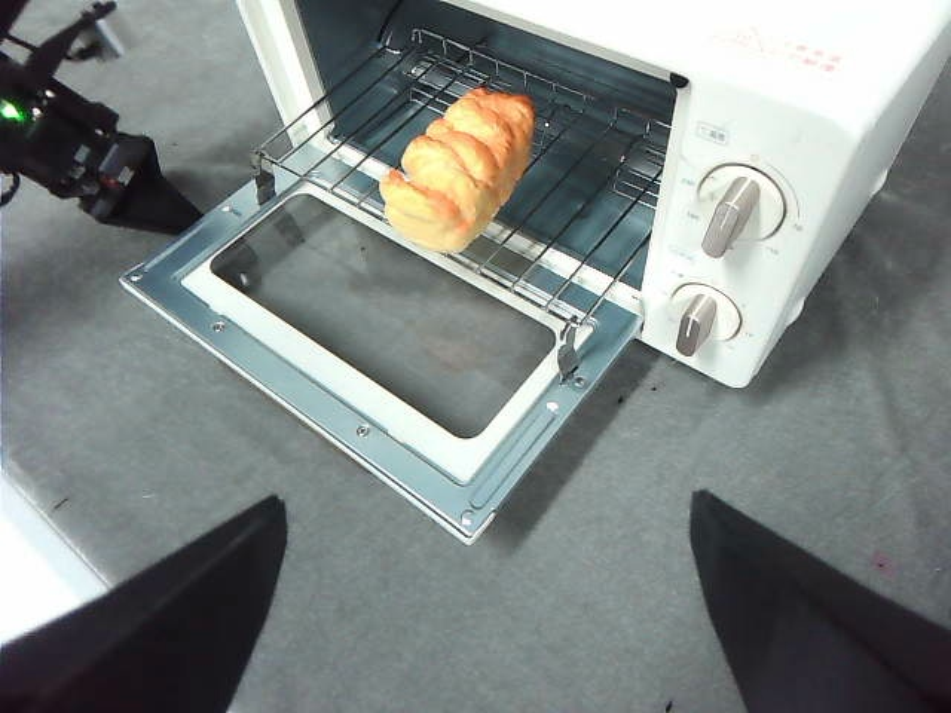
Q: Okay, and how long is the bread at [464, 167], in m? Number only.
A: 0.105
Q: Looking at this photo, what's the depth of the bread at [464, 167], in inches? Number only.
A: 14.0
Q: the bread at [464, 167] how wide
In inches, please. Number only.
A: 2.2
